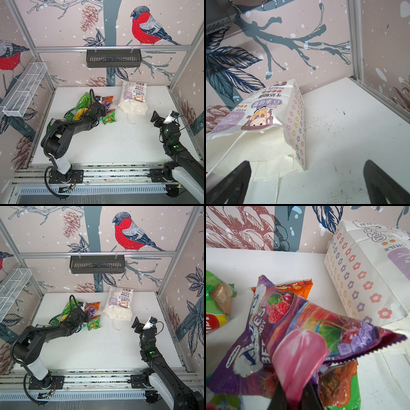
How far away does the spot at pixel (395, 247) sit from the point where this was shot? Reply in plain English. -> Estimated at 206 mm.
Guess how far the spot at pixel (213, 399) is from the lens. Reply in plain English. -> Close to 113 mm.
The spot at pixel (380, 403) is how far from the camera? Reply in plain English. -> Estimated at 214 mm.
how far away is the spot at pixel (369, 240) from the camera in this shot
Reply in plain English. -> The spot at pixel (369, 240) sits about 233 mm away.
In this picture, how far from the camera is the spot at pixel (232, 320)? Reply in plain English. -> Its depth is about 201 mm.
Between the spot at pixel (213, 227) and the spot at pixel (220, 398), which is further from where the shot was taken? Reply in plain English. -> The spot at pixel (213, 227) is further away.
